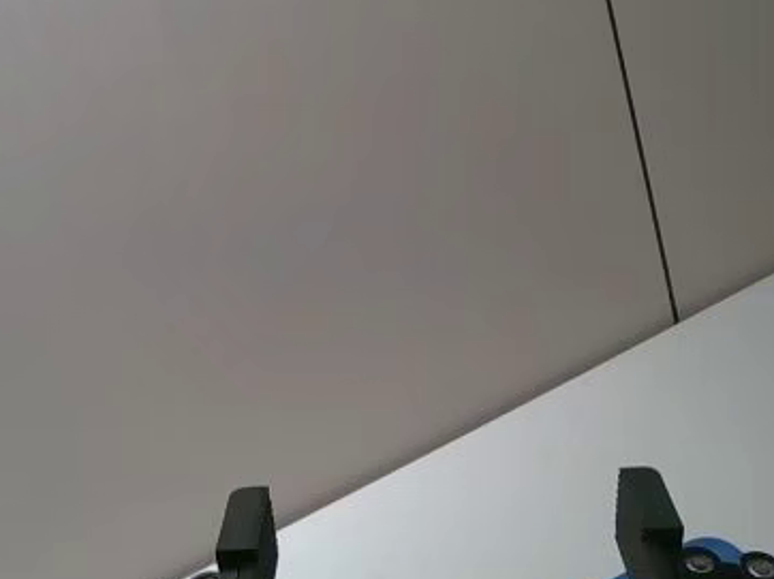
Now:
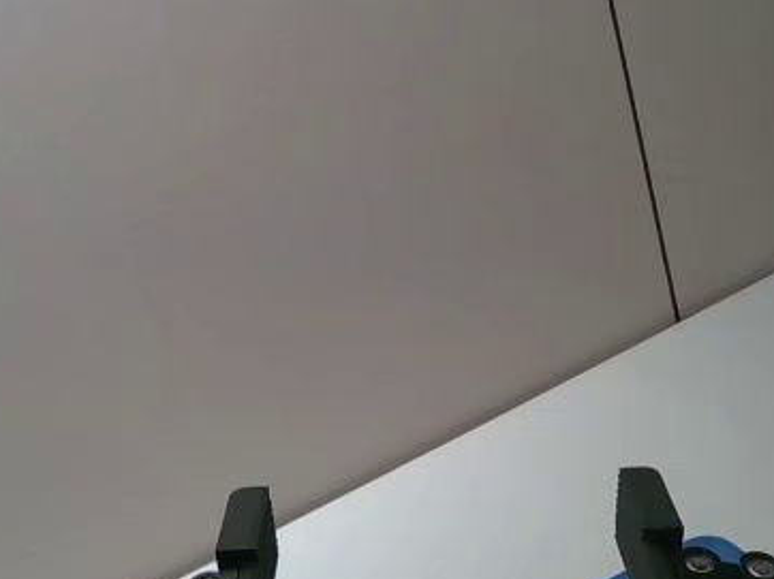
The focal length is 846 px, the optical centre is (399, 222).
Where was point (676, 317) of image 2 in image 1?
[675, 318]
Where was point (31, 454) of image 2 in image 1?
[34, 456]
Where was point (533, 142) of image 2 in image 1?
[533, 144]
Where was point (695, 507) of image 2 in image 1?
[698, 507]
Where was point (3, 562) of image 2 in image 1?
[7, 564]
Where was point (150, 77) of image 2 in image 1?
[153, 81]
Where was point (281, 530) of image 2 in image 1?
[282, 531]
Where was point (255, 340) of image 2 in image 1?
[257, 343]
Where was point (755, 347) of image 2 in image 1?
[755, 348]
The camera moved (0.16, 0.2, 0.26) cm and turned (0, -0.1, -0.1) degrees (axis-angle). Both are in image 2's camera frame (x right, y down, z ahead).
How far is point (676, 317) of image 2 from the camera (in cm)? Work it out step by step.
Same point in image 1: (675, 318)
Lens distortion: small
Corrected for the turn = (675, 318) rotated by (0, 0.1, 0.1) degrees = (676, 319)
Disparity in y = 319 − 317 = 2 px, too small to triangulate
Depth by eye ≈ 68.1 cm
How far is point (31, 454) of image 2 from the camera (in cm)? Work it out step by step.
Same point in image 1: (34, 456)
Lens distortion: small
Corrected for the turn = (34, 456) rotated by (0, 0.1, 0.1) degrees = (35, 455)
Disparity in x = 35 − 31 = 4 px, too small to triangulate
Depth by eye ≈ 49.8 cm
